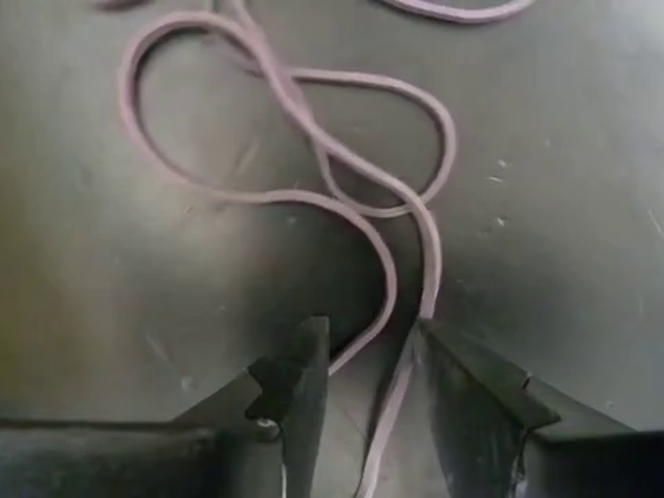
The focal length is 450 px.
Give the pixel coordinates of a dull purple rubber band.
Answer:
[292,195]

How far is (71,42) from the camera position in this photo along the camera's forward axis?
9.0 cm

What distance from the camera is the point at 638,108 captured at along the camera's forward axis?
9.5 centimetres

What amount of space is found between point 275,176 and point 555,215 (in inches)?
2.43

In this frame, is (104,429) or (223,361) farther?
(223,361)

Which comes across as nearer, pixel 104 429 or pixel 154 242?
pixel 104 429

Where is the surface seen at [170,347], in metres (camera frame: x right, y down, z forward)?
(-0.036, 0.022, 0.099)

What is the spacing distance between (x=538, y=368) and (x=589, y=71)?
67 mm

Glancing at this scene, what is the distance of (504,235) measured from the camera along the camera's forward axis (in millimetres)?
98

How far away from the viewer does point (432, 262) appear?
0.099 meters

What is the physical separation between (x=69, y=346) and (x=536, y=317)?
0.105 meters

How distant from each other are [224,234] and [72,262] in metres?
0.033

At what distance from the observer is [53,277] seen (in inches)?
3.80

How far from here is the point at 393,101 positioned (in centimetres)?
9.4

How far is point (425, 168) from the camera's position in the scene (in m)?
0.096

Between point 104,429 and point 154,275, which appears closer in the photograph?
point 104,429

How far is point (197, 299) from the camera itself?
0.098 meters

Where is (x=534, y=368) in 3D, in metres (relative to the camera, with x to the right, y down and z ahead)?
(0.047, 0.028, 0.103)
